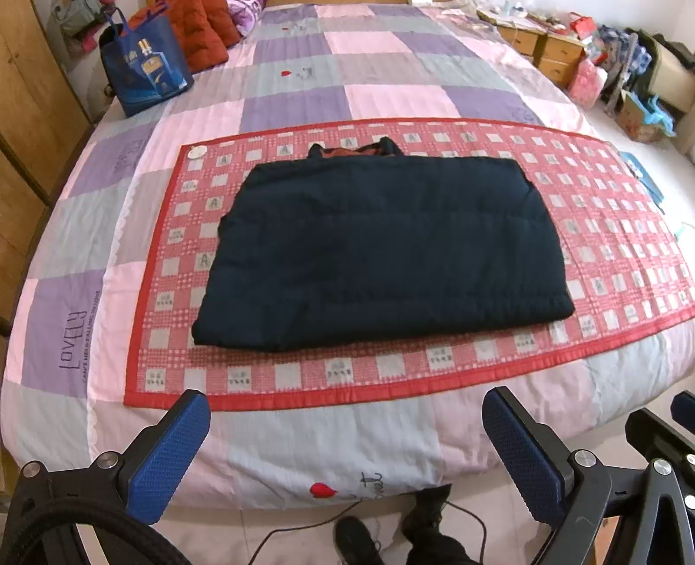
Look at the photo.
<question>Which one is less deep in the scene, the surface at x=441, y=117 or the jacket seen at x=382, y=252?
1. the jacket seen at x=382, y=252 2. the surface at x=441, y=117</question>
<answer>1</answer>
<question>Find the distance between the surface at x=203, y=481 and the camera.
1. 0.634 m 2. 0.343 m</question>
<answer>2</answer>
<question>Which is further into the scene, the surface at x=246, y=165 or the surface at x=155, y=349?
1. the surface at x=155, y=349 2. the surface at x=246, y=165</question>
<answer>2</answer>
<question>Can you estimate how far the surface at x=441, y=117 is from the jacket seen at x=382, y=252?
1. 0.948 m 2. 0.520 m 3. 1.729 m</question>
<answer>2</answer>
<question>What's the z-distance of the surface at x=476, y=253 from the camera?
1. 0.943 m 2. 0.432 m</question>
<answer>2</answer>
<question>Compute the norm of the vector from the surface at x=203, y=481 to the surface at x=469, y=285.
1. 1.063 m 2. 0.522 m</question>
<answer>2</answer>
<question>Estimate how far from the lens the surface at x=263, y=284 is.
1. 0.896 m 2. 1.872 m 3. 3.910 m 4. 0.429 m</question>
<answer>4</answer>
